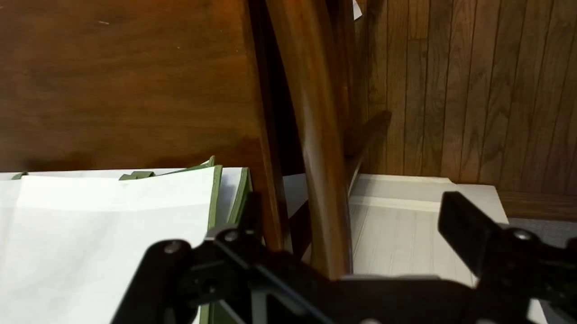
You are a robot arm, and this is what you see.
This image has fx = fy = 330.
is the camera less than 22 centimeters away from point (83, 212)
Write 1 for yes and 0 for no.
0
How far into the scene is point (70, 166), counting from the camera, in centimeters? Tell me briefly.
From the lens, point (70, 166) is about 52.2 centimeters away.
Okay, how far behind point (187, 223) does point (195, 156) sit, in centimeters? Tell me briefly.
Measured from the camera, point (195, 156) sits behind point (187, 223) by 8.0 centimeters.
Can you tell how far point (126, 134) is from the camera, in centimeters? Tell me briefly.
Point (126, 134) sits 45.3 centimeters from the camera.
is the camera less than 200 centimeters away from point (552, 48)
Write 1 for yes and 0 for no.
1
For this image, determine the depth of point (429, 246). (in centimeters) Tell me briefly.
The estimated depth of point (429, 246) from the camera is 76.7 centimeters.
